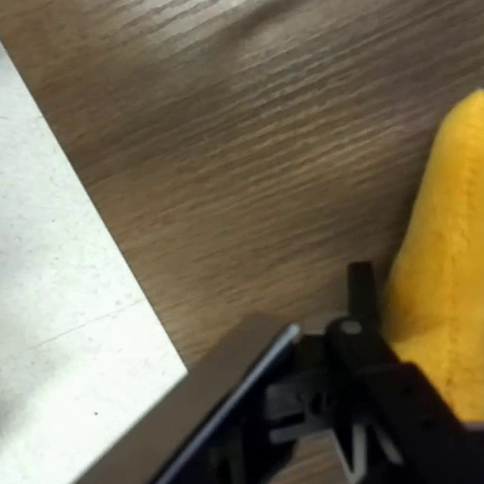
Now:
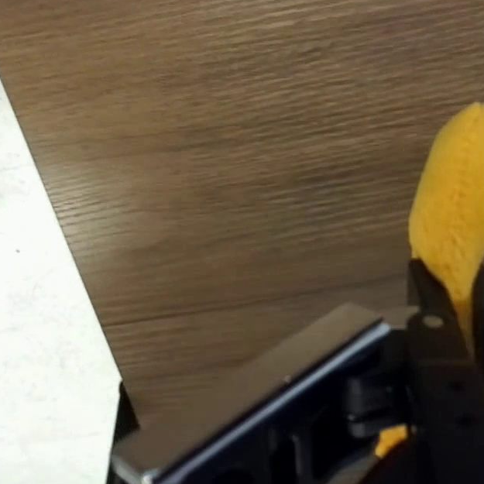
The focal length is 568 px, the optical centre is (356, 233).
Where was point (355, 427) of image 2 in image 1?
on the gripper
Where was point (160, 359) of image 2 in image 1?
out of view
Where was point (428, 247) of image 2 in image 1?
moved
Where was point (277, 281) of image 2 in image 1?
out of view
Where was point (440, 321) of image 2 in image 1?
on the gripper
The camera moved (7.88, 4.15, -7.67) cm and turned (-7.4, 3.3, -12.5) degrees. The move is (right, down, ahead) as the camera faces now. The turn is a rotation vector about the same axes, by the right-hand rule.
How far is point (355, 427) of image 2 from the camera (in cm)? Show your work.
Same point in image 1: it moves with the camera, so can't triangulate
Depth by eye ≈ 11.5 cm
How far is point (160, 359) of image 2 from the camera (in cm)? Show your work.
Same point in image 1: out of view, so can't triangulate
Depth by eye ≈ 30.9 cm
